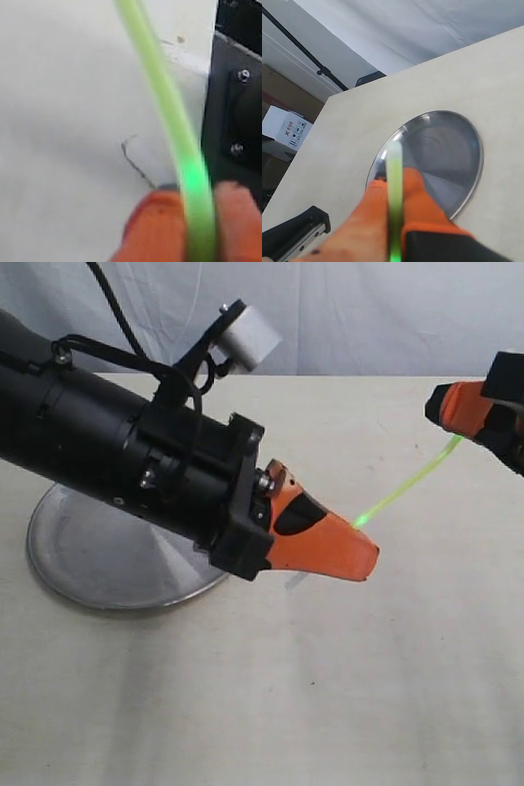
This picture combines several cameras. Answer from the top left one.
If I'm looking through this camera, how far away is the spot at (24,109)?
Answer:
38.0 cm.
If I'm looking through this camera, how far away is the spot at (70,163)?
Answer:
38.1 cm.
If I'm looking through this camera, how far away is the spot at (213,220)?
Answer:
10.0 cm.
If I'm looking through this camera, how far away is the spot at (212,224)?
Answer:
10.0 cm.
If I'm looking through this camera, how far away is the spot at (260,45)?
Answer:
130.2 cm.
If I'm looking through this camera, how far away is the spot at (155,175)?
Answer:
40.4 cm.
